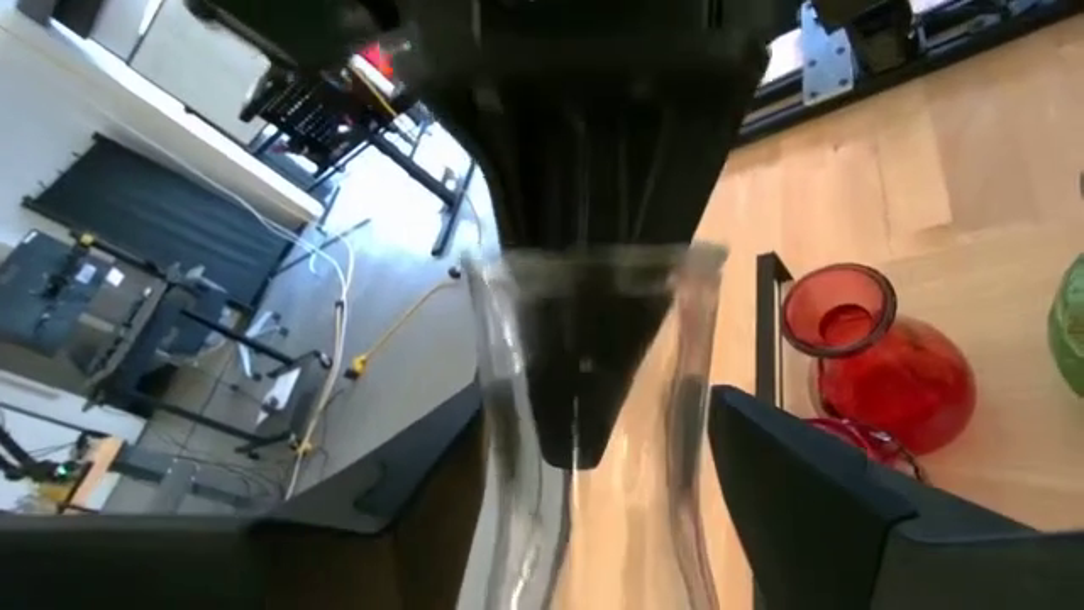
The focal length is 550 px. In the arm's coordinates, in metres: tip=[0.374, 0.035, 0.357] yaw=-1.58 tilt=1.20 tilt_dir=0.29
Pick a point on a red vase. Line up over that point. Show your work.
Red vase: at (893, 378)
Going straight down, the gripper lands at: (597, 406)
Error right in the image ≈ 0.048 m
Error up in the image ≈ 0.073 m
Image right, in the arm's axes = (cos(yaw), sin(yaw)) = (cos(-1.58), sin(-1.58)) = (-0.009, -1.000)
Image up, in the arm's axes = (-sin(yaw), cos(yaw)) = (1.000, -0.009)
Move = error right × image right + error up × image up = 0.048 × (-0.009, -1.000) + 0.073 × (1.000, -0.009) = (0.073, -0.049) m
New position = tip + move = (0.374, 0.035) + (0.073, -0.049) = (0.447, -0.014) m
Distance to move = √(0.073² + (-0.049)²) = 0.088 m
Already lined up (within 0.02 m)? 0.088 ≥ 0.02, so no
